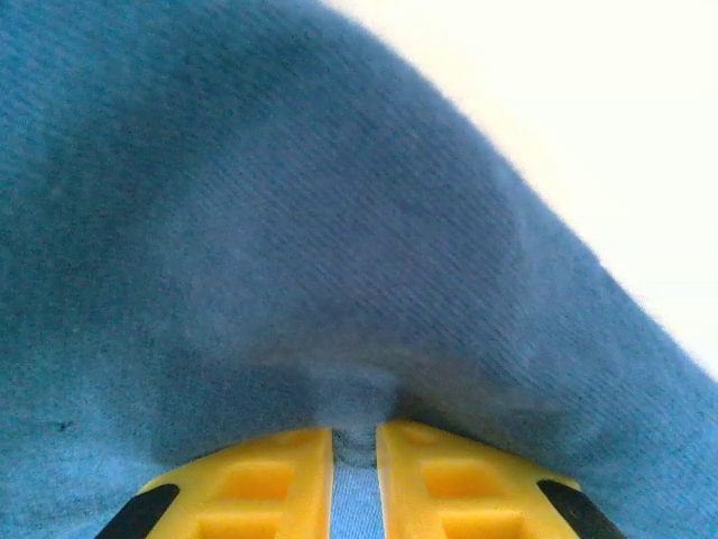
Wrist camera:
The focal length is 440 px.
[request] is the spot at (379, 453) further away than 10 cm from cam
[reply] No.
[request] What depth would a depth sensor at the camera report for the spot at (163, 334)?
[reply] 7.1 cm.
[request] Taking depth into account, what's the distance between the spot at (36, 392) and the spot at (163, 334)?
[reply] 2.6 cm.
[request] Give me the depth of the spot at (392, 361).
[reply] 6.6 cm.
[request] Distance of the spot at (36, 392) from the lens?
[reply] 7.4 cm.
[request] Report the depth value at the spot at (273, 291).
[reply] 6.2 cm.
